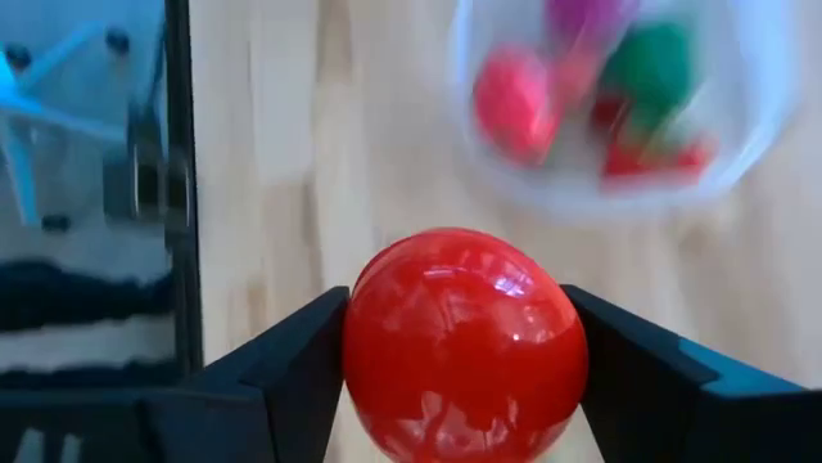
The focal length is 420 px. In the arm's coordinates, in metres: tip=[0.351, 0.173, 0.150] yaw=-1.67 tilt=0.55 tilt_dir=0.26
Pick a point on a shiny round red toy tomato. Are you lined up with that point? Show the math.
Shiny round red toy tomato: pixel (466, 351)
Going straight down, the gripper lands at: (454, 305)
Gap right in the picture ≈ 0.007 m
Gap up in the picture ≈ -0.008 m
Picture right, in the arm's axes = (cos(yaw), sin(yaw)) = (cos(-1.67), sin(-1.67)) = (-0.099, -0.995)
Picture up, in the arm's axes = (-sin(yaw), cos(yaw)) = (0.995, -0.099)
Move = gap right · picture right + gap up · picture up = 0.007 · (-0.099, -0.995) + (-0.008) · (0.995, -0.099) = (-0.009, -0.006) m
Target = tip + move = (0.351, 0.173) + (-0.009, -0.006) = (0.342, 0.167) m
Distance to move = √((-0.009)² + (-0.006)²) = 0.011 m
Lined up (within 0.02 m)? 0.011 < 0.02, so yes
